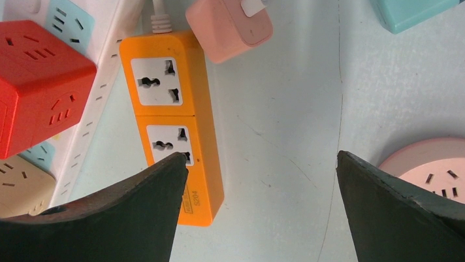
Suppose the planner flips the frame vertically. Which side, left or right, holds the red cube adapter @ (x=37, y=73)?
left
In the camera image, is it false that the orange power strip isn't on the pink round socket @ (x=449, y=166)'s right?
no
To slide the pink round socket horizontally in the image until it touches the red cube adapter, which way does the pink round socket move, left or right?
left
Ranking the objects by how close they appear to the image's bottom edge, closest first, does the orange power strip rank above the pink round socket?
no
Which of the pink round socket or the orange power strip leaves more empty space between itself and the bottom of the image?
the orange power strip
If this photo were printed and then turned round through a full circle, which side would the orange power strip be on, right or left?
left
